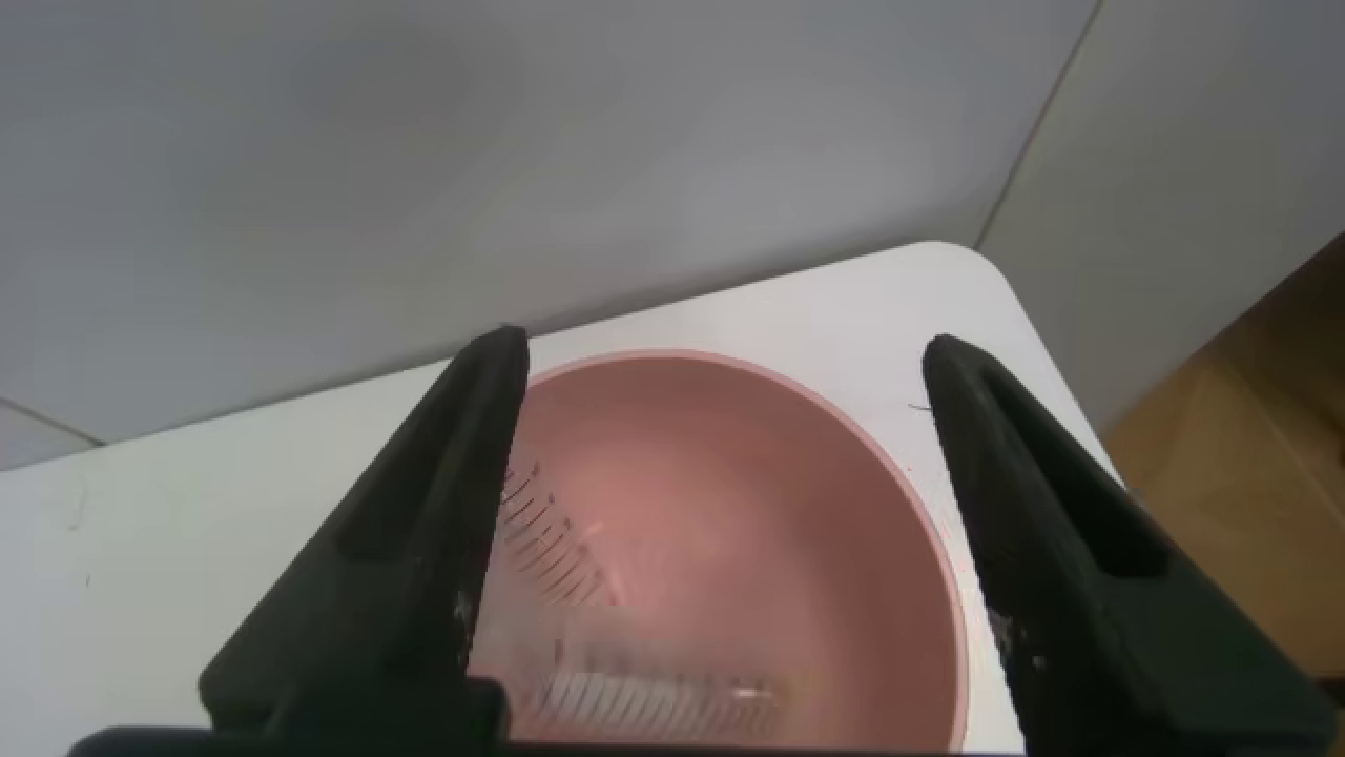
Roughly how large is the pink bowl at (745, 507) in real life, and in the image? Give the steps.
True span ≈ 13.1 cm
Opposite edges: (570, 364), (964, 716)
Span in the image = √((964 - 570)² + (716 - 364)²) = 528 px
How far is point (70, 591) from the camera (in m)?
0.258
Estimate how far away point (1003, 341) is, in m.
0.272
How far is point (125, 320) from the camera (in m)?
0.227
